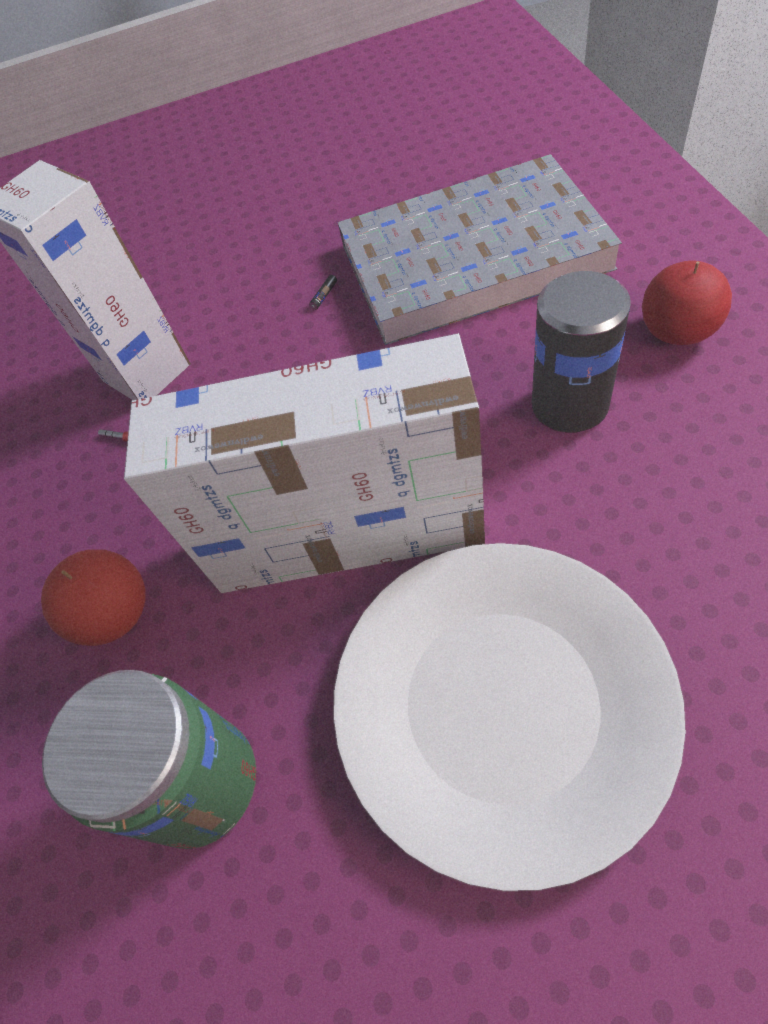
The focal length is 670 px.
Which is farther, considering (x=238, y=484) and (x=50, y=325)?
(x=50, y=325)

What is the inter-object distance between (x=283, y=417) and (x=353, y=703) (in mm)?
202

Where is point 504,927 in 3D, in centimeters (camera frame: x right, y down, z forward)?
(7.2, 24.8, 40.1)

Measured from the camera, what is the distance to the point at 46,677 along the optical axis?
20.96 inches

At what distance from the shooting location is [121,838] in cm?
46.0

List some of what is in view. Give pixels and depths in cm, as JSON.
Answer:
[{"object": "can", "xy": [577, 349], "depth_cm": 49.1}, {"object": "book", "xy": [474, 247], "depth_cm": 67.4}]

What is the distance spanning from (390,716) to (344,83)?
884 mm

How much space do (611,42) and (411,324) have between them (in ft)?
4.832

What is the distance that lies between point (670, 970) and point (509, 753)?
0.468 feet

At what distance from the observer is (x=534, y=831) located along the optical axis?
0.416m

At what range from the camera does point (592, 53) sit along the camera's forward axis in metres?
1.733

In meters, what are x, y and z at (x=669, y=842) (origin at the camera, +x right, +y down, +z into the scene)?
(0.175, 0.202, 0.411)

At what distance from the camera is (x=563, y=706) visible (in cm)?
45.8

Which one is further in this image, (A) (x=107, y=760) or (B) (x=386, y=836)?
(B) (x=386, y=836)

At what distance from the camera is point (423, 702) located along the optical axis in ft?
1.554

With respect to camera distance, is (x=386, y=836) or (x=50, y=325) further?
(x=50, y=325)

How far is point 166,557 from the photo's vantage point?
0.574 meters

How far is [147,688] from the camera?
0.376 m
